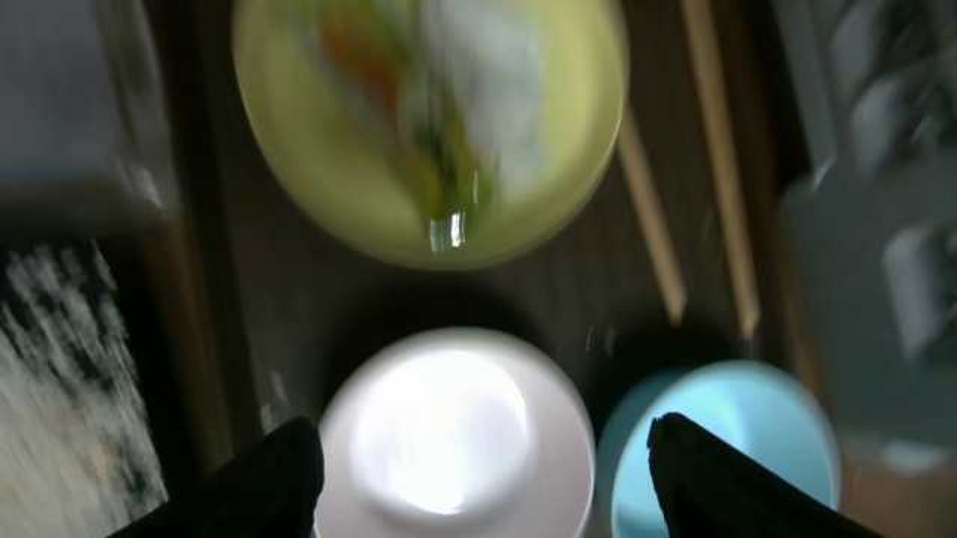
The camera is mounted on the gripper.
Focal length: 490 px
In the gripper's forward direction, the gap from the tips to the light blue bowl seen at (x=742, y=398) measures 127 mm.
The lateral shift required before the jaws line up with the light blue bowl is 137 mm to the right.
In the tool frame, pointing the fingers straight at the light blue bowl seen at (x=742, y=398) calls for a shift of 137 mm to the right and 99 mm down.
